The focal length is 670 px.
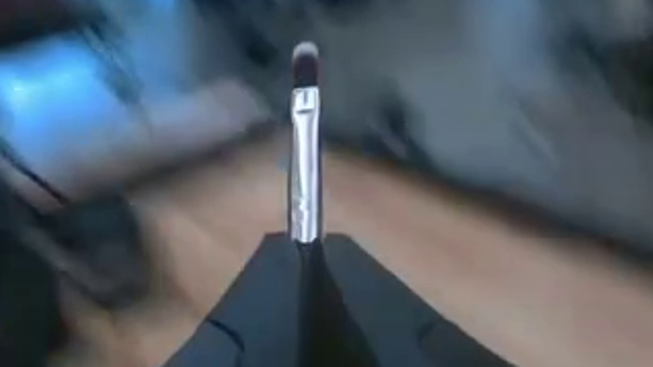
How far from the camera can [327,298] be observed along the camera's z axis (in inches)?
3.53

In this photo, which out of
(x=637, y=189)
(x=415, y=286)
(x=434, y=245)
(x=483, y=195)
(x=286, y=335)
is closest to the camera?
(x=286, y=335)

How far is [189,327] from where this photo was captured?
50.3cm

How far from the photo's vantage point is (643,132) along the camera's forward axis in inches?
102.85

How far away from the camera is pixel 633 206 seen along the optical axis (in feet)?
7.224

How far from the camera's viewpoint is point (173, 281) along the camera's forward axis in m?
0.559

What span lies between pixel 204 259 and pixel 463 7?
401.6cm

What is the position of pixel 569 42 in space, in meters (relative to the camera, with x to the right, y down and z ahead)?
(1.206, -0.717, 3.491)

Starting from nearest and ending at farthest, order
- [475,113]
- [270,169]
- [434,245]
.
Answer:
1. [434,245]
2. [270,169]
3. [475,113]

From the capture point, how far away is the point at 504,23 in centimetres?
395.0

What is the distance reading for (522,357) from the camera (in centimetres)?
43.9

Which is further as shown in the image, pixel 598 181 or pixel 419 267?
pixel 598 181

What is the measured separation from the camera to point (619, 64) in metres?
3.110

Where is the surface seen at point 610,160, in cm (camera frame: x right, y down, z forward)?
(97.9, -8.3, 246.5)

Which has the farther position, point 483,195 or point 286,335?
point 483,195

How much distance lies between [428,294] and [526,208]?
13.5 cm

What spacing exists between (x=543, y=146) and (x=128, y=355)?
236.5 cm

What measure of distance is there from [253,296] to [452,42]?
12.969ft

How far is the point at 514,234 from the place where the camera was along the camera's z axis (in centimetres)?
56.2

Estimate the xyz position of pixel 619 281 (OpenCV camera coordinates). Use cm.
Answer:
(20.0, 6.7, 49.3)

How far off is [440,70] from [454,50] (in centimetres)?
31.8

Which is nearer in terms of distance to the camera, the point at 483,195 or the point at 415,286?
the point at 415,286

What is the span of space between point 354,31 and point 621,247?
12.877ft
